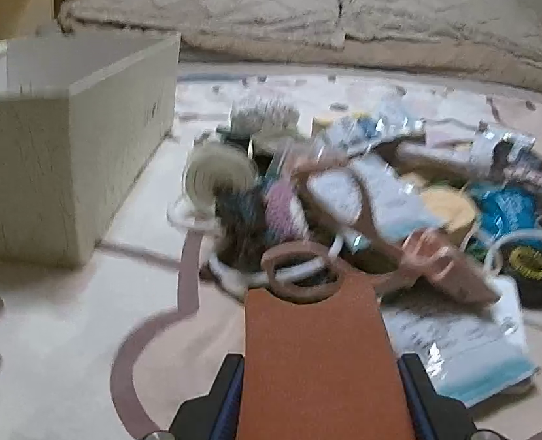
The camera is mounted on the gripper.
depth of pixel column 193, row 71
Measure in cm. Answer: ~80.3 centimetres
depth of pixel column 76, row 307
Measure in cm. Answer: ~20.5 centimetres
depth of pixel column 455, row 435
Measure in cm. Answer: ~7.0 centimetres
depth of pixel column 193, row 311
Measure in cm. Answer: ~20.7 centimetres
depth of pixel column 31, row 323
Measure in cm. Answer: ~19.0 centimetres
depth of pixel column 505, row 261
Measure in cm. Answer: ~22.4 centimetres
